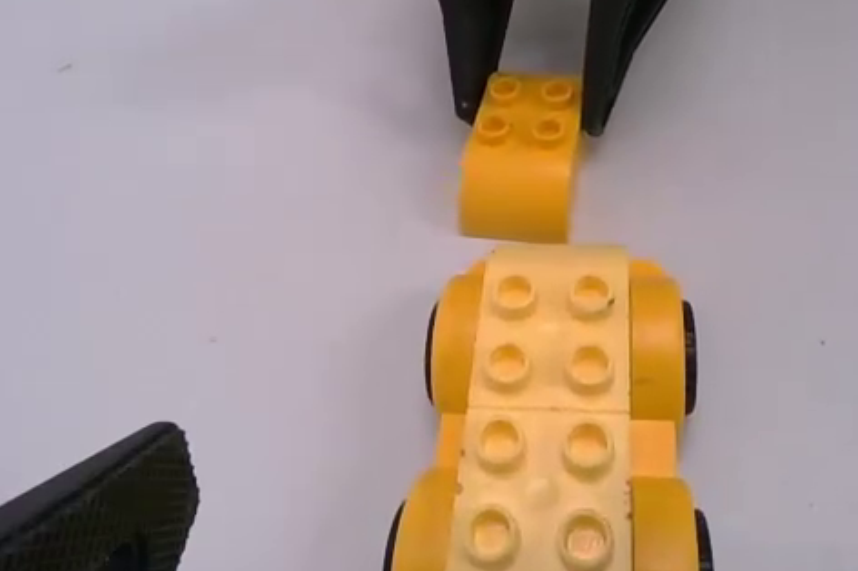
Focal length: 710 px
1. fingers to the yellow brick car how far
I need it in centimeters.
About 4 cm.
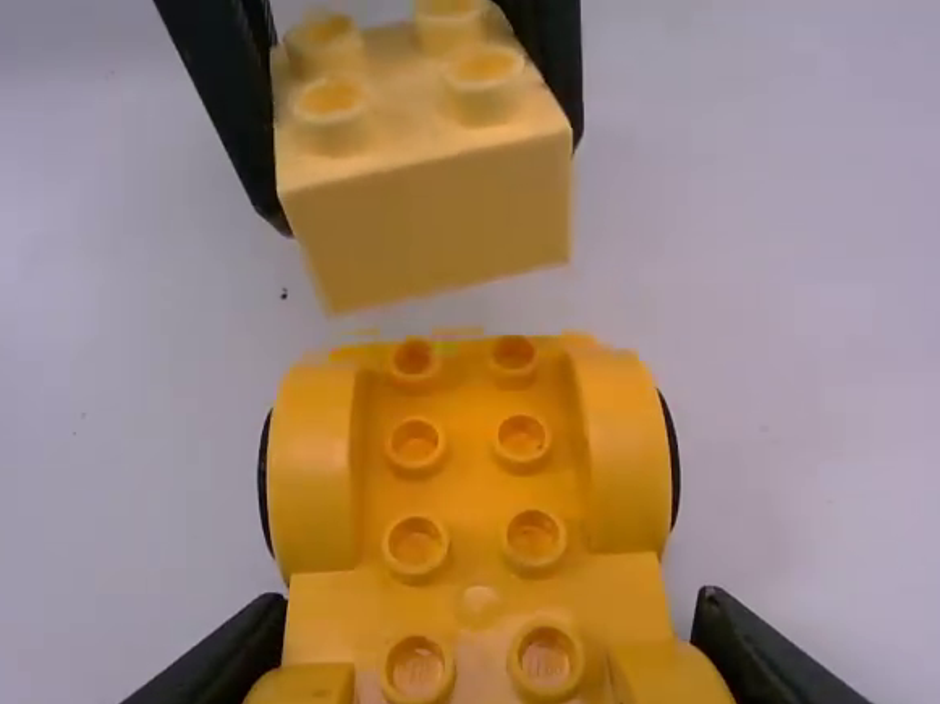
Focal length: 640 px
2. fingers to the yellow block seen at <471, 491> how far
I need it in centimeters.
About 2 cm.
